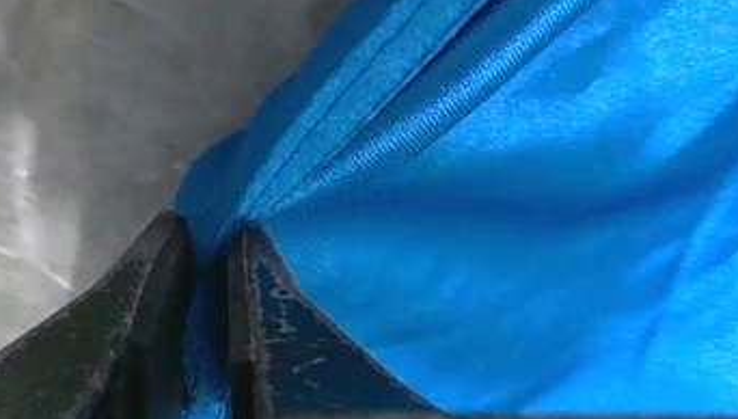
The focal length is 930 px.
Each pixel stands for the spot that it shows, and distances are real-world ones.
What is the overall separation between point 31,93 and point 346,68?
51 millimetres

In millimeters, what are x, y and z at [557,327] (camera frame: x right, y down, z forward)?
(44, 27, 232)

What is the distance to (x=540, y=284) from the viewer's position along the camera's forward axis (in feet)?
0.719

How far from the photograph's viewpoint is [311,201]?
0.554ft

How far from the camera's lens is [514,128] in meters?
0.182

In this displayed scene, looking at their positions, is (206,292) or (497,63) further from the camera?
(497,63)

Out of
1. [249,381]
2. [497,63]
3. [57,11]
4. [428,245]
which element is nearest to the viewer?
[249,381]

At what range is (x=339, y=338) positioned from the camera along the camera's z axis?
97 mm

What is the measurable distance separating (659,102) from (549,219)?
3.3 cm

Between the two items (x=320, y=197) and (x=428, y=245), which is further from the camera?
(x=428, y=245)

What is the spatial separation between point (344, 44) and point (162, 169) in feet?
0.146

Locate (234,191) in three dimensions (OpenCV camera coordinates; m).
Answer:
(-0.021, -0.003, 0.143)

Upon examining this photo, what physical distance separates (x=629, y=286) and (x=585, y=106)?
0.063 meters

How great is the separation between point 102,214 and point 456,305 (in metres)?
0.084

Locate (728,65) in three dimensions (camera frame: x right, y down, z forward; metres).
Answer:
(0.073, -0.030, 0.200)

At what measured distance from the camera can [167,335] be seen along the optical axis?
11.0 cm

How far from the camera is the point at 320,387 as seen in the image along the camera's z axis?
0.082m

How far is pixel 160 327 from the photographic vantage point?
0.104 meters

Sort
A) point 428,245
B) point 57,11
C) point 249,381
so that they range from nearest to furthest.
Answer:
point 249,381, point 57,11, point 428,245

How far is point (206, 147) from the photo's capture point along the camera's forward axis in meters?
0.166

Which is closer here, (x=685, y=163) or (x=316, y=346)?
(x=316, y=346)

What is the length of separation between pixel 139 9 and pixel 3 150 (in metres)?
0.033

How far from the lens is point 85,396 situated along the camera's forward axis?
0.077 m
